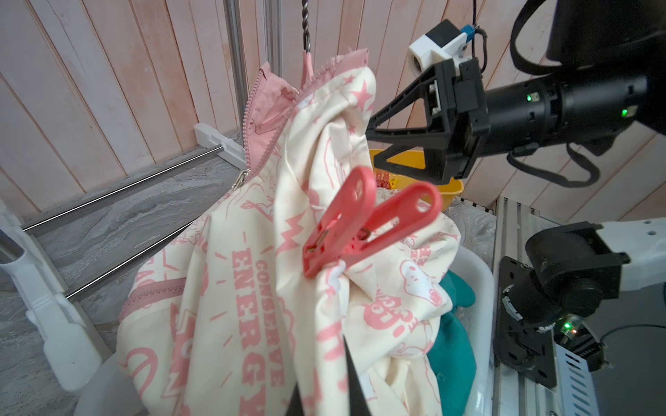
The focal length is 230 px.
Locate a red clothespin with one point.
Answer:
(360,223)

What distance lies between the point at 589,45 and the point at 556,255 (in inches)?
8.89

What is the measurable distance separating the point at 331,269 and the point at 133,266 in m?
0.397

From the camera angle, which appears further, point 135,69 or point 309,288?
point 135,69

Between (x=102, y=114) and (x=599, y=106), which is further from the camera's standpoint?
(x=102, y=114)

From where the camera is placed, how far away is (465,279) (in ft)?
0.948

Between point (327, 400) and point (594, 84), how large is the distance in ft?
0.839

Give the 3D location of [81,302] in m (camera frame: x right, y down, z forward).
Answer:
(-0.325, 0.111, 0.307)

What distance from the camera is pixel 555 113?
179mm

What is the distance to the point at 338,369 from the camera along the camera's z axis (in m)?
0.065

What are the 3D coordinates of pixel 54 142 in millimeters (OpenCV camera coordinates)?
(-477, -116, 407)

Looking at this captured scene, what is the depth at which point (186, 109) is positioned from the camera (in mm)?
575

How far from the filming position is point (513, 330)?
34.1cm

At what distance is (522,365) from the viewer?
0.308 m

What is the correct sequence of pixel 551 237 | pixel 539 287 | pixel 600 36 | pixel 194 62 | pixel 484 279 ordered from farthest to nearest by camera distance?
pixel 194 62, pixel 539 287, pixel 551 237, pixel 484 279, pixel 600 36

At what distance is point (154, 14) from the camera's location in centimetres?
45.7

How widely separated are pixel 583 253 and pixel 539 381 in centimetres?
16.5

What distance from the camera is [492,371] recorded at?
31.6cm
